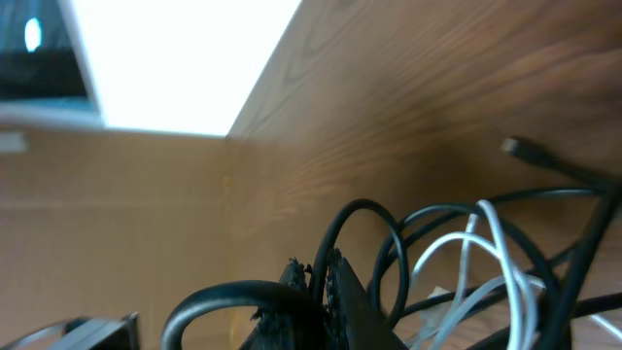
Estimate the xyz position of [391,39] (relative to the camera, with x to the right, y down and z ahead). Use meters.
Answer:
(0.088, -0.143, 0.334)

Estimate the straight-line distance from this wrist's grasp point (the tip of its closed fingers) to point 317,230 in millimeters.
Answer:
375

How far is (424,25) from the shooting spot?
0.292m

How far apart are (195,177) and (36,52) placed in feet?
1.570

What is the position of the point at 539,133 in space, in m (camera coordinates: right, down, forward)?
(0.149, -0.026, 0.201)

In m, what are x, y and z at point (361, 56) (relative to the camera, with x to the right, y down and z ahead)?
(0.064, -0.141, 0.380)

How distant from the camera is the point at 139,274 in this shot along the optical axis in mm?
851

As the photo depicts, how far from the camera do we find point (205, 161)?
3.345 ft

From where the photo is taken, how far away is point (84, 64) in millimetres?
659

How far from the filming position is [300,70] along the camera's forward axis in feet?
1.758

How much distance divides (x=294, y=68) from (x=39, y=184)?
0.747 metres

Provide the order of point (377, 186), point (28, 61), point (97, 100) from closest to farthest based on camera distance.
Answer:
point (377, 186)
point (28, 61)
point (97, 100)

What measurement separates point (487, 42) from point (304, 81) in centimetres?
32.5

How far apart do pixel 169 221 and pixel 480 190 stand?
2.883 feet

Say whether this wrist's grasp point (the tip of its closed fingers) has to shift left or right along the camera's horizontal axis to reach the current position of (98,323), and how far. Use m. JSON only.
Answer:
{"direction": "left", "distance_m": 0.111}

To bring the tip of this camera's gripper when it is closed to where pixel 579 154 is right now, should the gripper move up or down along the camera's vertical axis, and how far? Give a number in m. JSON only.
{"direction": "up", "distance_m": 0.046}

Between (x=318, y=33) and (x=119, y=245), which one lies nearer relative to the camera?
(x=318, y=33)

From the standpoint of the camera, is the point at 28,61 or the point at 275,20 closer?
the point at 275,20

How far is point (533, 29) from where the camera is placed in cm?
20.7

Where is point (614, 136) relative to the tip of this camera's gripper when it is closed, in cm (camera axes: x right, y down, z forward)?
(16.5, -5.5, 7.4)

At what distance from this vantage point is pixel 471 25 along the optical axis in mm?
248

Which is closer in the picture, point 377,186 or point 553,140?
point 553,140

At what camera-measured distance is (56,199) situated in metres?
0.812

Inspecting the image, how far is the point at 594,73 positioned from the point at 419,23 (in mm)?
158

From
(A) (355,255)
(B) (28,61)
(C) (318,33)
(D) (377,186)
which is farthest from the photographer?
(B) (28,61)

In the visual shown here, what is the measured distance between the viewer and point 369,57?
14.43 inches

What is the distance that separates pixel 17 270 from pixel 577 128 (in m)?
1.046
